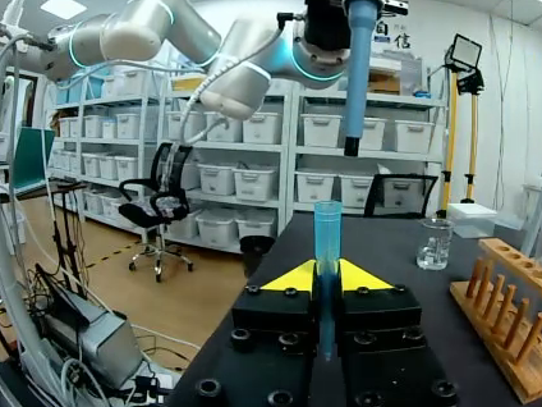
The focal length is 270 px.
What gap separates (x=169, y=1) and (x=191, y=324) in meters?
1.45

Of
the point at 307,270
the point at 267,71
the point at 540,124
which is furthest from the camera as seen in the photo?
the point at 540,124

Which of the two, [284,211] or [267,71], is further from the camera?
[284,211]

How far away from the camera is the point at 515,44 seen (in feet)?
5.19

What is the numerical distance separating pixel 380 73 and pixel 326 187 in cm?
102.4

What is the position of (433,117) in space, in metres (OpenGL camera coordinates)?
(1.366, 0.715, -1.895)

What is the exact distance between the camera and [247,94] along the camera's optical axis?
0.38 metres

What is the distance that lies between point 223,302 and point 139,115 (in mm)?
1844

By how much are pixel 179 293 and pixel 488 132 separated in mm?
2969

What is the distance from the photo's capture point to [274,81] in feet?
6.31

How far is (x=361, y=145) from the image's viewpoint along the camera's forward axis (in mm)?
1807

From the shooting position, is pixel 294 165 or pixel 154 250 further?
pixel 154 250

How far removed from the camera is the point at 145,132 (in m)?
2.28

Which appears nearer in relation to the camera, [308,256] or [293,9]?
[308,256]

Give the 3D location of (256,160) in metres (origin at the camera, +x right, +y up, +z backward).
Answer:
(-0.136, 0.381, -2.410)

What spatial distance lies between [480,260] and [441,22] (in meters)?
2.77

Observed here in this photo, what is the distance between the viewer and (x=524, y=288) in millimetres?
267

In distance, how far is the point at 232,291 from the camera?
5.797ft

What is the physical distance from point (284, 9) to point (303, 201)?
1.93 metres

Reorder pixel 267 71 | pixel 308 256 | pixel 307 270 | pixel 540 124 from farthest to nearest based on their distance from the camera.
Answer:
pixel 540 124
pixel 308 256
pixel 267 71
pixel 307 270

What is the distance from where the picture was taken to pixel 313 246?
0.55 meters

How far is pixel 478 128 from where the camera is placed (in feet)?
6.30

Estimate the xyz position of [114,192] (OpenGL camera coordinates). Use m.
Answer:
(-1.810, 0.054, -2.719)
